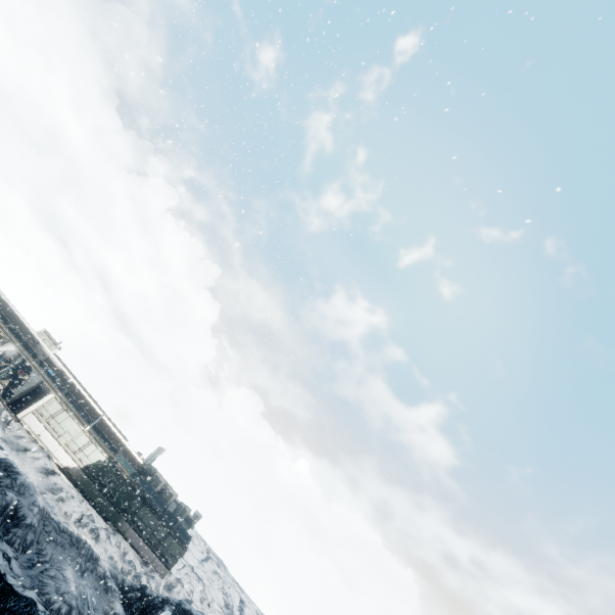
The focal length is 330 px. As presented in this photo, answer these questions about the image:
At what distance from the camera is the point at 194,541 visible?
49.5 metres

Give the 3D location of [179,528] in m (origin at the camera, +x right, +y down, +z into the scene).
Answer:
(-12.04, 20.71, 30.81)

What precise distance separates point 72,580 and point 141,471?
20.1 metres

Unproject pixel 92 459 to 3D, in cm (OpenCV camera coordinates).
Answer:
(-1830, 1289, 2789)

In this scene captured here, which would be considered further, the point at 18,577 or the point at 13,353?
the point at 13,353

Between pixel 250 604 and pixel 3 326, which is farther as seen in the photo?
pixel 250 604

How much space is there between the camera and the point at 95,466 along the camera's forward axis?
27876mm

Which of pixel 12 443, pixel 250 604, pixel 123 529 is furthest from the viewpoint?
pixel 250 604

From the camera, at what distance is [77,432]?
27.8m

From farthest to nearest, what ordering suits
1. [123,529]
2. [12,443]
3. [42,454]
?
[123,529] > [42,454] > [12,443]

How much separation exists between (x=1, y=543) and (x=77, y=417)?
1889 cm

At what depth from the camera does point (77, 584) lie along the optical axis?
13.6 m

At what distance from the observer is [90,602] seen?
1393 cm

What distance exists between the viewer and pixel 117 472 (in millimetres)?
28621

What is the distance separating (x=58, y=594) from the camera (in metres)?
11.8

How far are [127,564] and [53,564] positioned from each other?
15230 millimetres

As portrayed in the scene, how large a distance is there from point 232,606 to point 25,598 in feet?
156

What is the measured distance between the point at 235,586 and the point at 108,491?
3913 centimetres

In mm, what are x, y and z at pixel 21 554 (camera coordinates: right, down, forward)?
(-10788, 9308, 12414)

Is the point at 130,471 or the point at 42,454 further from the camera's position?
the point at 130,471

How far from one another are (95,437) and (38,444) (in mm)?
3894

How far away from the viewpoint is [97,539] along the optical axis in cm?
2325

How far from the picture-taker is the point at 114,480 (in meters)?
28.4
